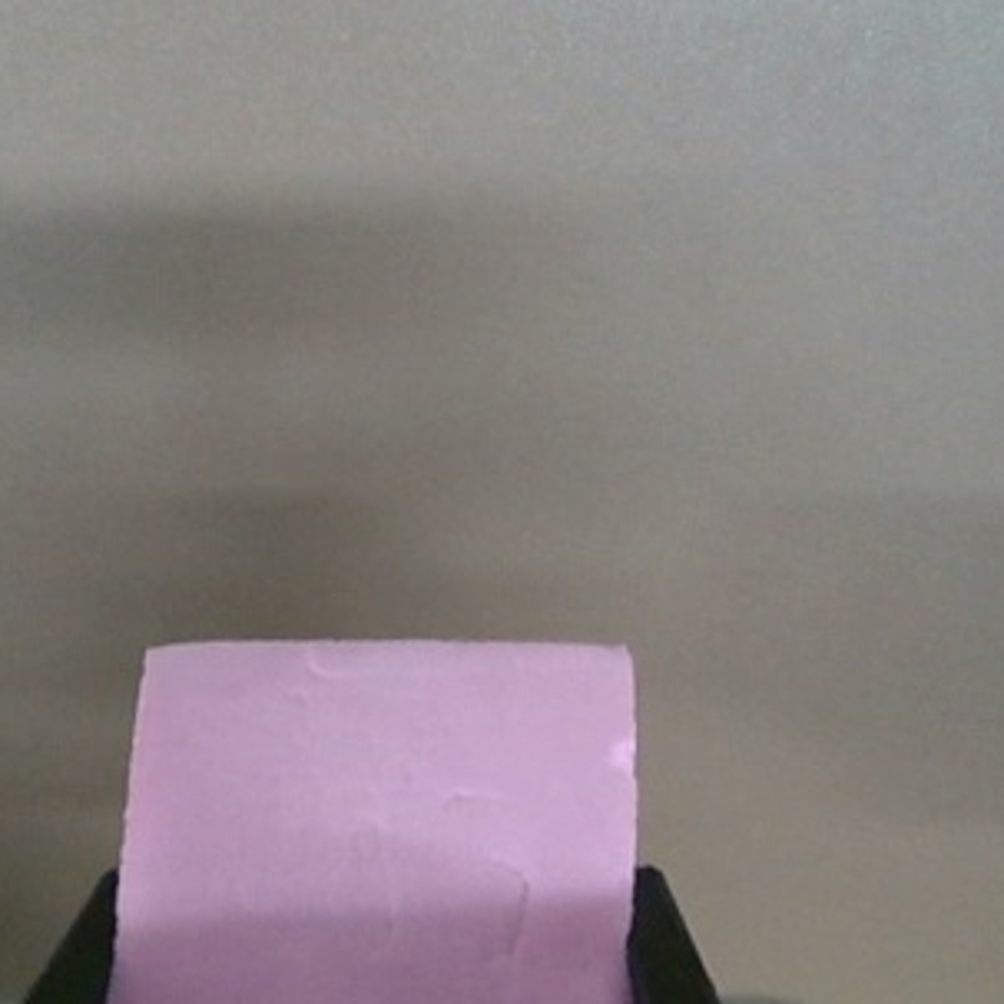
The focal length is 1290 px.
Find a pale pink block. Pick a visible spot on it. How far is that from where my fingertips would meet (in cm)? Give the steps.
Where the fingertips would meet: at (387, 919), depth ~ 16.4 cm
Pale pink block: at (379, 863), depth ~ 14.0 cm
Ahead = object depth - fingertip depth = 14.0 - 16.4 = -2.4 cm
Right of the fingertips ~ 0.1 cm
Down from the fingertips ~ -1.5 cm
Straight-line distance = sqrt(ahead**2 + right**2 + down**2) = sqrt((-2.4)**2 + 0.1**2 + (-1.5)**2) = 2.8 cm
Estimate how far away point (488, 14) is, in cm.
26.6
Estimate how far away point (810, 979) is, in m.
0.332
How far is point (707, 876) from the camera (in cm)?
32.5
